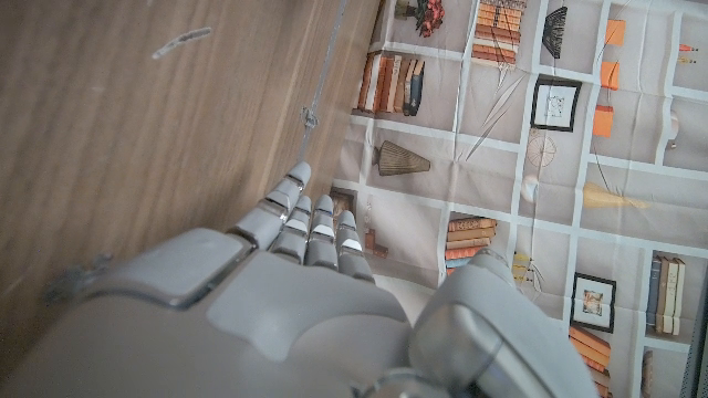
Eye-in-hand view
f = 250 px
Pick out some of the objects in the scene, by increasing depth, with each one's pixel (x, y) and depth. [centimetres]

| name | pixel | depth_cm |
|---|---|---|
| thin grey string | [311, 119] | 31.6 |
| printed bookshelf backdrop | [568, 140] | 56.9 |

